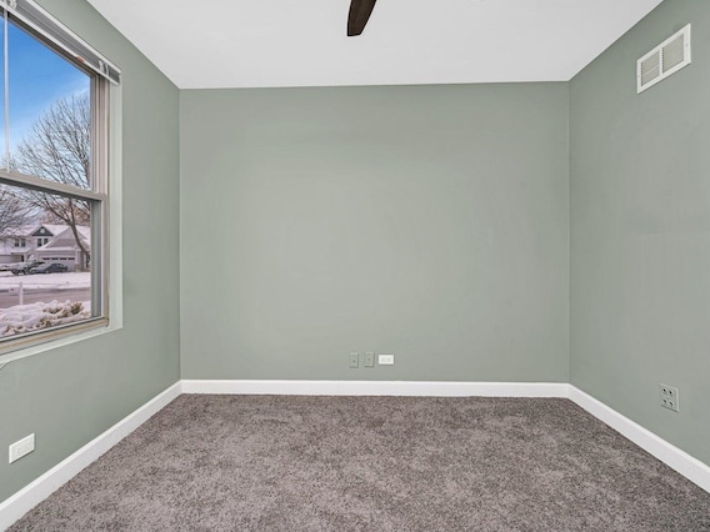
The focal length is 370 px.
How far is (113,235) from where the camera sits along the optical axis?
2.37m

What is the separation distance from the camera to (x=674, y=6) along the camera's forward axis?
2.08m

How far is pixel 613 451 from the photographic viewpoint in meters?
2.27

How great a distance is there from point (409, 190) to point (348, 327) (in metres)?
1.29

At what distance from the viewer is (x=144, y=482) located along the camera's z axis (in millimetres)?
1900

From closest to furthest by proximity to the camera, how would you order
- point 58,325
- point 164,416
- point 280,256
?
point 58,325 → point 164,416 → point 280,256

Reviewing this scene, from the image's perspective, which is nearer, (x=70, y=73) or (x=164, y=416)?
(x=70, y=73)

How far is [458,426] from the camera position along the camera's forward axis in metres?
2.58

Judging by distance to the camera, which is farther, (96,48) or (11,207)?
(96,48)

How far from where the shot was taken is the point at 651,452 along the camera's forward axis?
2.25 metres

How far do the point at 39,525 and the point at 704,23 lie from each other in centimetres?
399

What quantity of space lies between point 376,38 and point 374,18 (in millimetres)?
210

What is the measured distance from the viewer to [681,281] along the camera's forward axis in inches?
81.8

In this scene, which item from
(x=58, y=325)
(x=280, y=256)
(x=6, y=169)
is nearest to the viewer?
(x=6, y=169)

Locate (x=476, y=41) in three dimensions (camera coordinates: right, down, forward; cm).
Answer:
(83, -153, 252)

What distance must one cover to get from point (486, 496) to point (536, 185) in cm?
239

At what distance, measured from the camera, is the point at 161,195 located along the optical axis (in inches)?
113

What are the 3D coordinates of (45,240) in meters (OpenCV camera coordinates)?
(-1.67, -0.14, 1.93)

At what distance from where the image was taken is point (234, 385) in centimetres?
317

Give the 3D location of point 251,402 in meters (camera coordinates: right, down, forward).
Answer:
(-0.84, 1.11, 2.96)

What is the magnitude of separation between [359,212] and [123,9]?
204 cm

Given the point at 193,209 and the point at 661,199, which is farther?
the point at 193,209

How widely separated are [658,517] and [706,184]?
1.64 metres
